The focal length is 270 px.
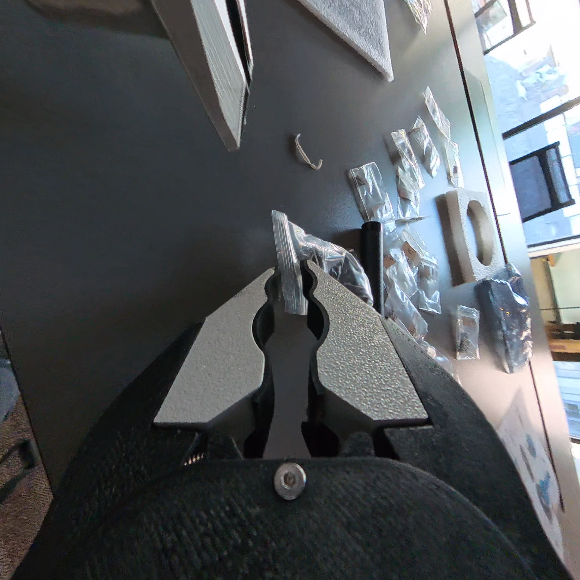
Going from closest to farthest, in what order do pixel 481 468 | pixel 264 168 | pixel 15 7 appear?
pixel 481 468 < pixel 15 7 < pixel 264 168

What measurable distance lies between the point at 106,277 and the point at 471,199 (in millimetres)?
415

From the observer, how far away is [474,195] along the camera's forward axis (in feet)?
1.191

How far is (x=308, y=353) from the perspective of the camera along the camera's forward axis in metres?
0.172

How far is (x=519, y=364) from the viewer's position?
1.270ft

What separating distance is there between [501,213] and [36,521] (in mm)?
1320

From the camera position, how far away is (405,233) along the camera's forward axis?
0.258 metres

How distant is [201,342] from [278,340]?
7.7 cm

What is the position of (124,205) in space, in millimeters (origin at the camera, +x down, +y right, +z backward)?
(-37, -73, -121)

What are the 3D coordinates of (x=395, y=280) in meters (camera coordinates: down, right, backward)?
(-0.008, 0.094, -0.240)

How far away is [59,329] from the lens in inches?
4.02

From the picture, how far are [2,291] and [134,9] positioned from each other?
9.9 cm

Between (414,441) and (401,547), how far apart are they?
22mm

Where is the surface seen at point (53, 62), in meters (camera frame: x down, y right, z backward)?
(-0.093, -0.096, -0.113)

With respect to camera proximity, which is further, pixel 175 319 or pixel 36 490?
pixel 36 490

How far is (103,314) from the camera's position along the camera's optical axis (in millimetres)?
111

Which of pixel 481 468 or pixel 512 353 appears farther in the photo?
pixel 512 353

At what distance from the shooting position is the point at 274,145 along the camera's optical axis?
17.9cm

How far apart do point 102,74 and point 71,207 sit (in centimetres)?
6.5

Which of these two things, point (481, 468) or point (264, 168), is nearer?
point (481, 468)

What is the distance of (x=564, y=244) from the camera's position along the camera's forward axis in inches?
95.58

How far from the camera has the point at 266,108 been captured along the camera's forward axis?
18.0cm

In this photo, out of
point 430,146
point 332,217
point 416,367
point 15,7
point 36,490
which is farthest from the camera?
point 36,490
